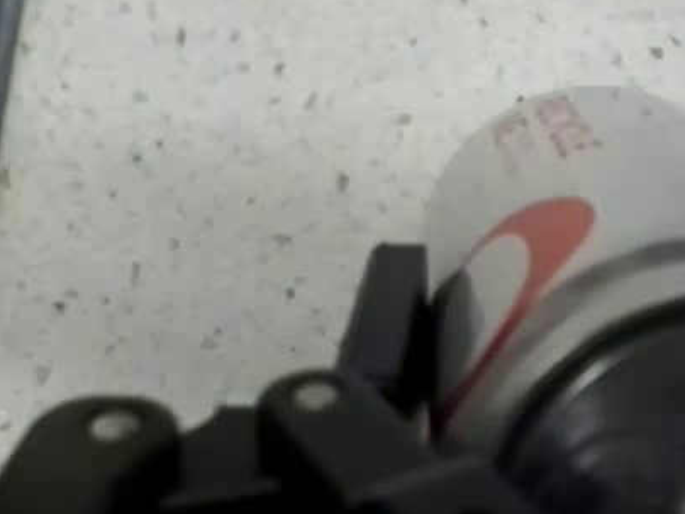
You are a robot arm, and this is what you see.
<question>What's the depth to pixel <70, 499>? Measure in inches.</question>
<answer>Around 4.3 in.</answer>
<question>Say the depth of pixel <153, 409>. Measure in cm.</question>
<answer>Close to 12.2 cm.</answer>
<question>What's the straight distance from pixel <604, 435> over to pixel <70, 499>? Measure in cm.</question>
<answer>About 5.2 cm.</answer>
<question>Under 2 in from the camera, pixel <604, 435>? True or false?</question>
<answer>False.</answer>
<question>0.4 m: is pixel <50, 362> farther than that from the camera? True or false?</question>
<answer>False.</answer>
